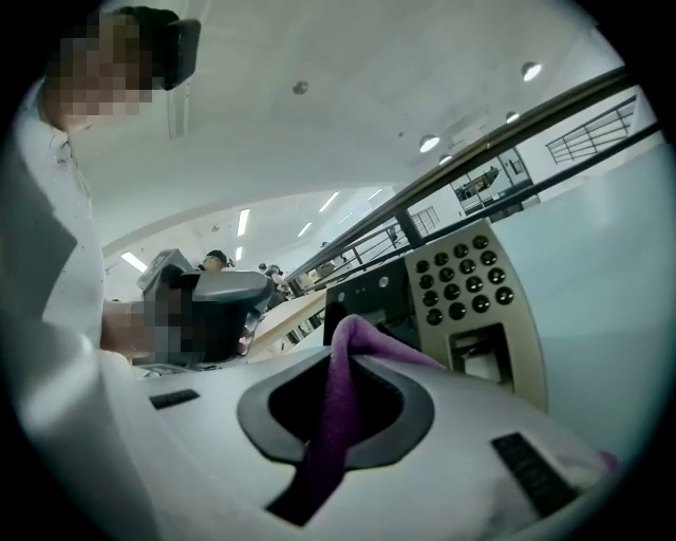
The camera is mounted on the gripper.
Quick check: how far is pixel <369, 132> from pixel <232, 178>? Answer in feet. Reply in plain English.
It comes to 10.2 feet.

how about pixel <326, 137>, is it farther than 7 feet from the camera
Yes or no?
Yes.

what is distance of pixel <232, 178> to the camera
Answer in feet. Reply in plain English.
5.5 feet from the camera.

